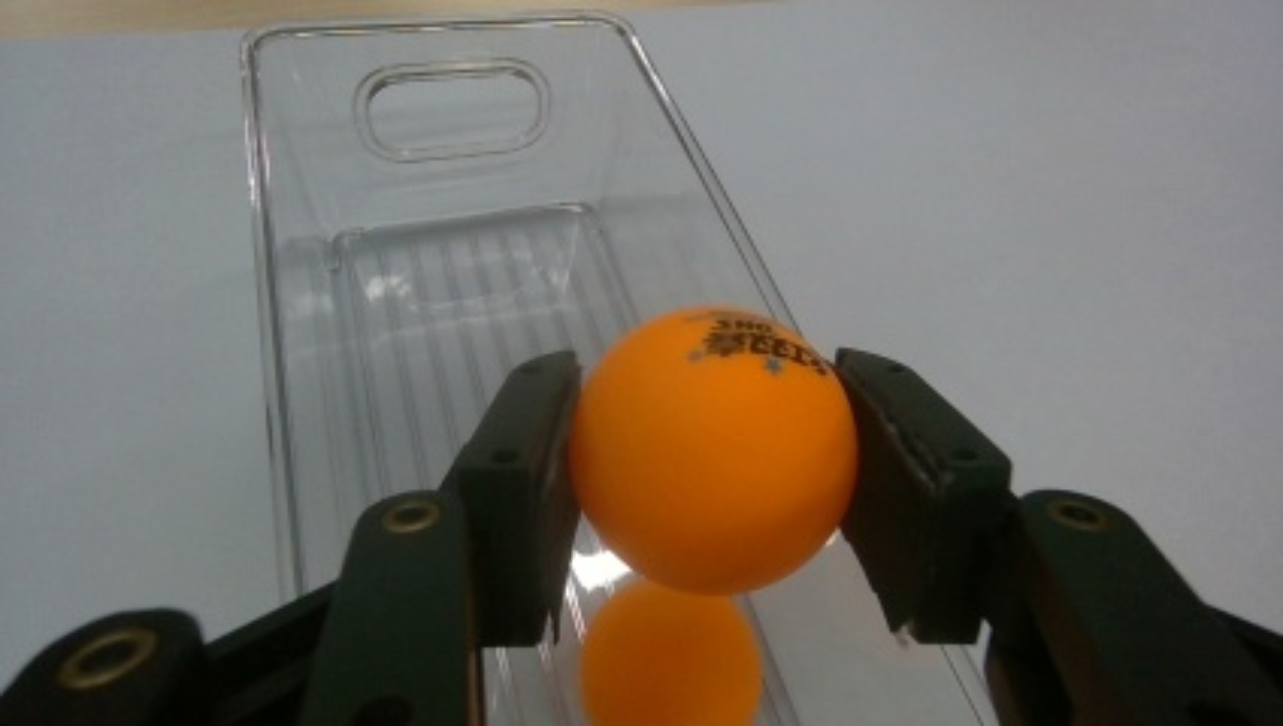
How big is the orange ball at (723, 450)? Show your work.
Actual size ~ 3.4 cm
Endpoints: (570, 450), (854, 450)
Apparent size = 854 - 570 = 284 px
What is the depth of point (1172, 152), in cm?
33.0
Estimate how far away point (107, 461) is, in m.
0.174
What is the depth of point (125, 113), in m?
0.231
